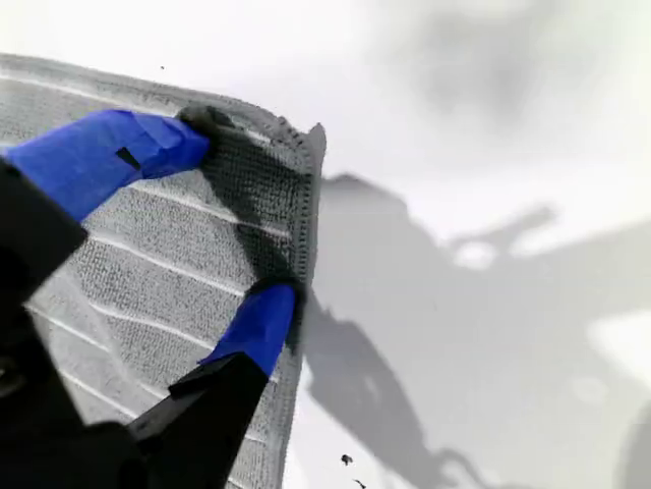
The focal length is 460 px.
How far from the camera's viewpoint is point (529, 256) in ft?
0.336

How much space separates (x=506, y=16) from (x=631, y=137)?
1.28 inches

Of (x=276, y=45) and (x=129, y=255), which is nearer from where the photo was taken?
(x=276, y=45)

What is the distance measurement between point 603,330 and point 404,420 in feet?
0.206

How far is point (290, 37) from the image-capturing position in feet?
0.348

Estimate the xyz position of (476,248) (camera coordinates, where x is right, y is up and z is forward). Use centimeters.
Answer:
(3.4, -0.1, 10.7)

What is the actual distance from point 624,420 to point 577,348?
0.071ft

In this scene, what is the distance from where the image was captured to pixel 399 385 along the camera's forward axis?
13.4 centimetres

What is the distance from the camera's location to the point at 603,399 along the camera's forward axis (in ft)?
0.357

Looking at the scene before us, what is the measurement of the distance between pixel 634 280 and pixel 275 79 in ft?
0.300

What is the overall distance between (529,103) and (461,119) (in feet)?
0.044

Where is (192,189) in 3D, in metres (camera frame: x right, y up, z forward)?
(-0.041, 0.016, 0.139)

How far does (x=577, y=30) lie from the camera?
0.083 metres

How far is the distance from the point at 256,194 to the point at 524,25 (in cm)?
7.5

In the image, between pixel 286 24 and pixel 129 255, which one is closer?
pixel 286 24

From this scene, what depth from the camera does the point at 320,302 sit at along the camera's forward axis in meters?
0.132

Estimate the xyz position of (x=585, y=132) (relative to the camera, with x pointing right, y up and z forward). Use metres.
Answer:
(0.049, 0.021, 0.089)

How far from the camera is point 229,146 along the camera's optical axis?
12.5cm

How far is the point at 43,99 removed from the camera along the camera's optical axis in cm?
14.9

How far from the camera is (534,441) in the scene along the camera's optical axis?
0.123 m

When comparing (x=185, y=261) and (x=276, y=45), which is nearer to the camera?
(x=276, y=45)
